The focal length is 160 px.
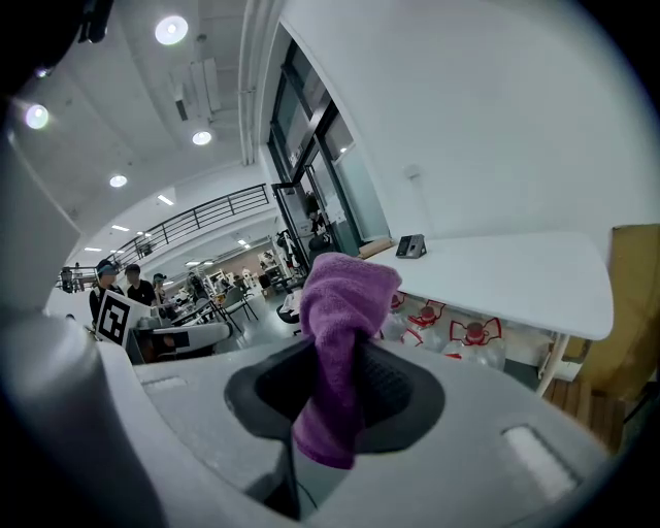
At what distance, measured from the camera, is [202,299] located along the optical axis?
3487mm

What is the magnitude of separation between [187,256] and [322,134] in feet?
18.81

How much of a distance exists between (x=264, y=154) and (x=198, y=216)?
2.90 m

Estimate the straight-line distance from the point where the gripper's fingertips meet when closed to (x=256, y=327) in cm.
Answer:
297.4

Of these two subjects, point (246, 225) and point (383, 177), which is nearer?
point (383, 177)

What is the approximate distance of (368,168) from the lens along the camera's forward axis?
121.0 centimetres

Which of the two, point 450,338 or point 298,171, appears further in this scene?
point 298,171

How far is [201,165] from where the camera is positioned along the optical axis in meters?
3.75

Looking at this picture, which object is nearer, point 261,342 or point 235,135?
point 261,342

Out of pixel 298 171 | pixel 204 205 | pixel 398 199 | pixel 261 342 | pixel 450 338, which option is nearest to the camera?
pixel 450 338

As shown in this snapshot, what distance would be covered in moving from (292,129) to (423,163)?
348.5 centimetres

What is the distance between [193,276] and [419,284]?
5.61 metres

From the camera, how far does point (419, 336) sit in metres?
0.56

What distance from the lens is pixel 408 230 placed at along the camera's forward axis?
115.8 cm

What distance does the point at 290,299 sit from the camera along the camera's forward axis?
167.6 centimetres

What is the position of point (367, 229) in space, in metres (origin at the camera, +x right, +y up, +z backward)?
(0.495, 0.458, -2.125)

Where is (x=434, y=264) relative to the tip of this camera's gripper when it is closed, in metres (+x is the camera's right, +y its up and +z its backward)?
(0.438, 0.043, -0.481)

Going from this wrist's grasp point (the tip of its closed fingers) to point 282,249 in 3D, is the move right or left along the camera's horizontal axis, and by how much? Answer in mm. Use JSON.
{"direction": "left", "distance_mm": 1457}

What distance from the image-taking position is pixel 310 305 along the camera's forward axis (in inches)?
4.15

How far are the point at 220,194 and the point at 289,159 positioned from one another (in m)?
2.77

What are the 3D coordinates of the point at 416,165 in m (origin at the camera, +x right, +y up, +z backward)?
(0.561, 0.648, -0.872)

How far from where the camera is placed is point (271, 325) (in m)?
2.40

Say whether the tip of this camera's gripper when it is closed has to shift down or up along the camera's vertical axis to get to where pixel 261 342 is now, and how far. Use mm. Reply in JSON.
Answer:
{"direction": "down", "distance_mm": 1101}

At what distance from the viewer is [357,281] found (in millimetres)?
107

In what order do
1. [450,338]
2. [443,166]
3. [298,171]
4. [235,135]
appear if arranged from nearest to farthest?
[450,338] → [443,166] → [298,171] → [235,135]

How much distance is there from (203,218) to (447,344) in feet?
20.01

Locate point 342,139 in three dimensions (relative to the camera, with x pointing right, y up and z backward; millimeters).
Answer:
(145, 1677, -1809)
